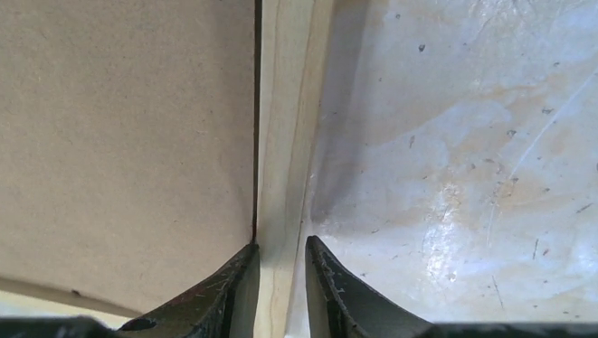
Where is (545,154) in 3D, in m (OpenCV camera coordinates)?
(0.068, -0.004, 0.110)

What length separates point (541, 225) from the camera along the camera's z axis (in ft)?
0.42

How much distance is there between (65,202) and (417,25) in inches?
5.48

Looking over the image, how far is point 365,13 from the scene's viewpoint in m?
0.09

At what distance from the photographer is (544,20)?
0.09 meters

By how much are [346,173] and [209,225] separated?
0.06 m

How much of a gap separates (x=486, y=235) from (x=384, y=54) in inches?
2.99

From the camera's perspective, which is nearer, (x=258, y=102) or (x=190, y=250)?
(x=258, y=102)

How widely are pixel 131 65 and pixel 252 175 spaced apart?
49 millimetres

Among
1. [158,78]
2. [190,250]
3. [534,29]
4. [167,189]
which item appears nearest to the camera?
[534,29]

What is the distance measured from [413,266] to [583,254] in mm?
56

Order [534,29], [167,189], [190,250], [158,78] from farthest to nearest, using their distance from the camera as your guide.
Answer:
1. [190,250]
2. [167,189]
3. [158,78]
4. [534,29]

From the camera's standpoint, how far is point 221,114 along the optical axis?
0.381 ft

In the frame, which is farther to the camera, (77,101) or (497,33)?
(77,101)

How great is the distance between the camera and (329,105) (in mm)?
107

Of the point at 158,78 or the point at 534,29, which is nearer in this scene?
the point at 534,29

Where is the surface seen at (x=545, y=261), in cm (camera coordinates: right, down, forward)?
(8.8, 3.3, 13.9)

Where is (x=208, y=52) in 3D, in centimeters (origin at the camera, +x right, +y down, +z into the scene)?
(-2.4, -3.1, 10.5)

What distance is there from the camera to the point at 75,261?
0.569 ft

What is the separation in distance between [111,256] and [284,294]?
0.255 feet

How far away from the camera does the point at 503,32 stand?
0.296 ft

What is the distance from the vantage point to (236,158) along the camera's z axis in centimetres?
12.5

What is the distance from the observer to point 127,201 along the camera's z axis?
0.14m
